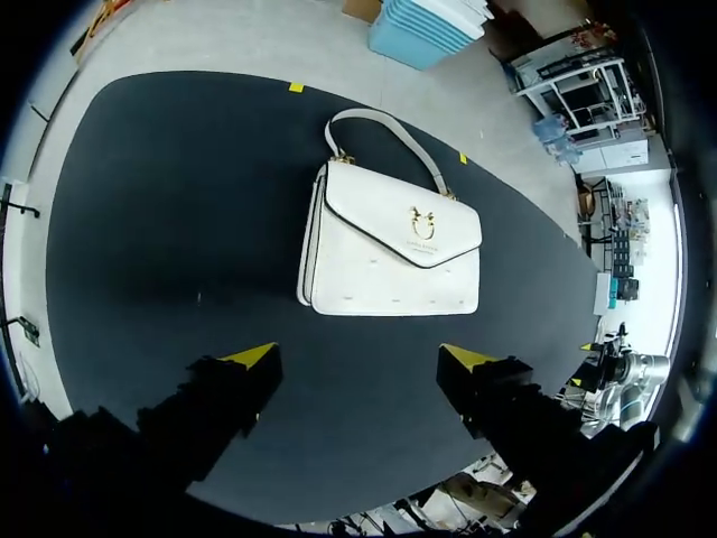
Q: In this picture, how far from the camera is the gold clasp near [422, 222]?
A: 0.218 m.
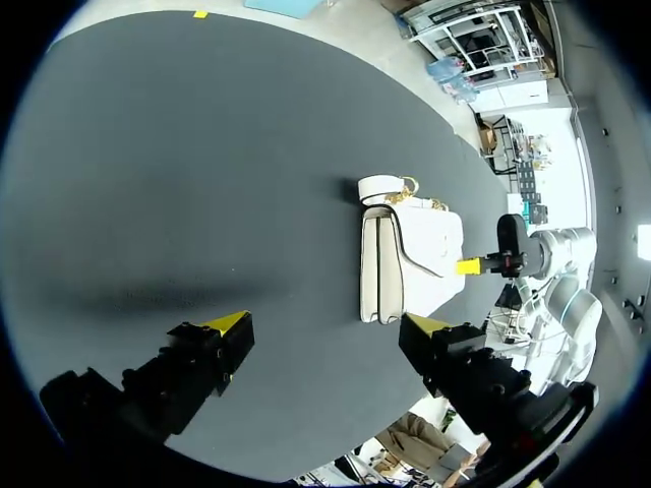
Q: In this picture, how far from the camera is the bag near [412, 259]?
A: 0.213 m.
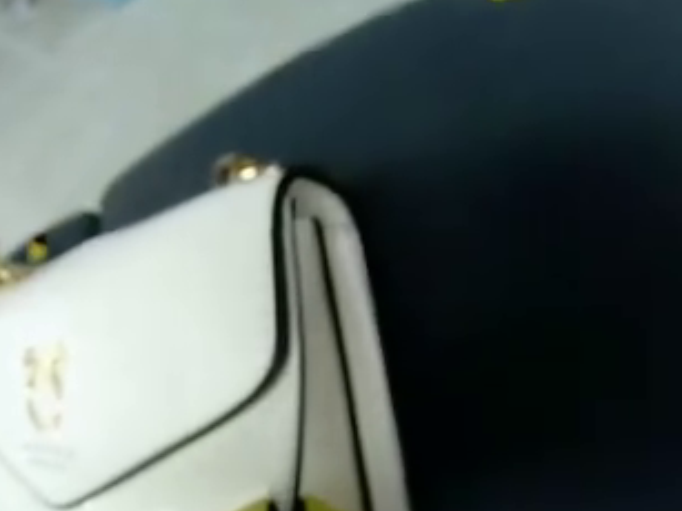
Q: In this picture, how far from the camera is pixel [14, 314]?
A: 0.183 m.
